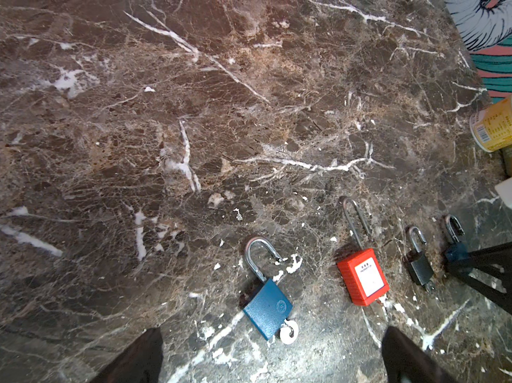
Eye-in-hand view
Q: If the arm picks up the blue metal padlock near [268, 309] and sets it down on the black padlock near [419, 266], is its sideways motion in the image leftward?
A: no
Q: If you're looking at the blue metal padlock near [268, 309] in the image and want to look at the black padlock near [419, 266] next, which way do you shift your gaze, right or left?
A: right
